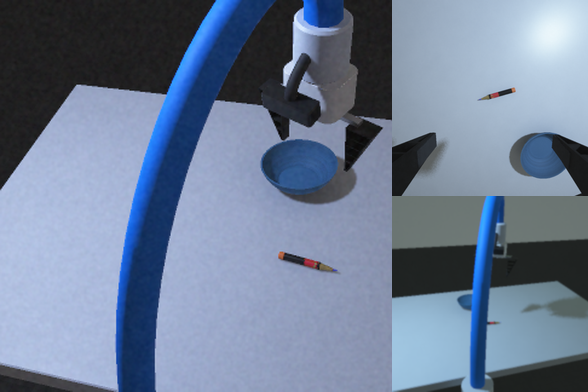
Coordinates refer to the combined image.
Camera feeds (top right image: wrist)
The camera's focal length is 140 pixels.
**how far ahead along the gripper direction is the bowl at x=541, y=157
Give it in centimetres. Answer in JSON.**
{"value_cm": 22.5}

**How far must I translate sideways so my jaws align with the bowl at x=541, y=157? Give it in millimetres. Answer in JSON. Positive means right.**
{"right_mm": 121}

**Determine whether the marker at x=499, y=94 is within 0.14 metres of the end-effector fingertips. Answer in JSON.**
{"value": false}

